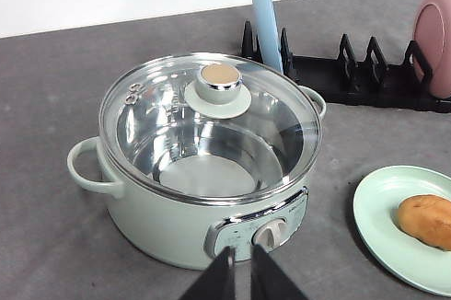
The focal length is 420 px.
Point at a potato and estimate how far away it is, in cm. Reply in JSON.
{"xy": [430, 217], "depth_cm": 52.7}
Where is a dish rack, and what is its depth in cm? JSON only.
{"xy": [348, 81], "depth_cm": 75.4}
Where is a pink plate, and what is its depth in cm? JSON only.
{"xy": [444, 33], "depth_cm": 65.9}
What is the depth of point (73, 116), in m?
0.641
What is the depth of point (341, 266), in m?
0.510
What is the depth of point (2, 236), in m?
0.485
